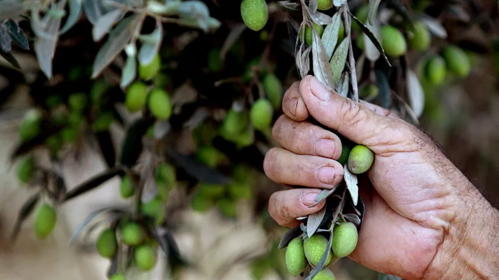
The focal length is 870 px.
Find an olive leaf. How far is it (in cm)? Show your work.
Pixel: (321, 61)
Opposite edges: (312, 27), (328, 86)
Size in the image = √((328 - 312)² + (86 - 27)²) = 61 px
Real size ≈ 3.2 cm
Distance = focal length × real size / size in the image = 870 × 3.2 / 61 = 45.6 cm
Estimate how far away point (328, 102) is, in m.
0.464
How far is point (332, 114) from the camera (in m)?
0.467
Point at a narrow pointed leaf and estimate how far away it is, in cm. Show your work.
Pixel: (197, 168)
Opposite edges: (166, 153), (229, 183)
Size in the image = √((229 - 166)² + (183 - 153)²) = 70 px
Real size ≈ 4.9 cm
Distance = focal length × real size / size in the image = 870 × 4.9 / 70 = 60.9 cm
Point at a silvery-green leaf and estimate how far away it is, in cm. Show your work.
Pixel: (116, 42)
Opposite edges: (92, 77), (138, 14)
Size in the image = √((138 - 92)² + (77 - 14)²) = 78 px
Real size ≈ 4.3 cm
Distance = focal length × real size / size in the image = 870 × 4.3 / 78 = 48.0 cm
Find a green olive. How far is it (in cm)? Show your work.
Pixel: (45, 221)
Opposite edges: (41, 238), (48, 204)
Size in the image = √((48 - 41)² + (238 - 204)²) = 35 px
Real size ≈ 2.5 cm
Distance = focal length × real size / size in the image = 870 × 2.5 / 35 = 62.1 cm
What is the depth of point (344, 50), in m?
0.465
